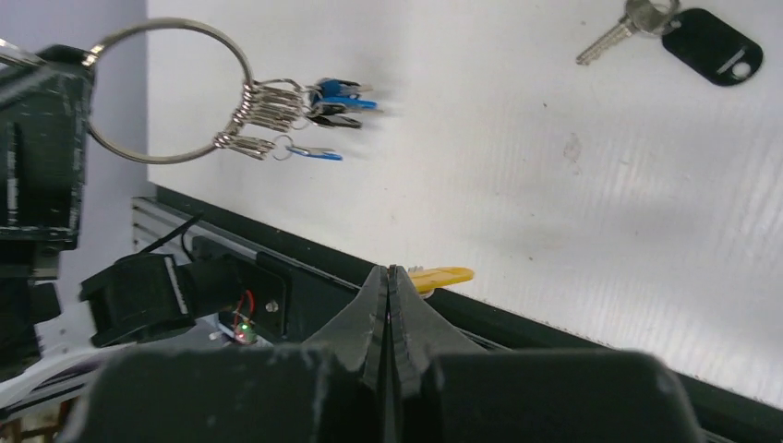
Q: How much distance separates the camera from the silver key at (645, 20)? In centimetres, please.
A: It's 21.3 cm away.
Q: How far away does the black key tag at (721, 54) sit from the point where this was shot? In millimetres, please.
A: It's 195 mm away.
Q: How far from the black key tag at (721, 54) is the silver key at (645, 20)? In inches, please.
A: It comes to 1.6 in.
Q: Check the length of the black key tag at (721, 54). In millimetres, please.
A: Around 47 mm, longest side.
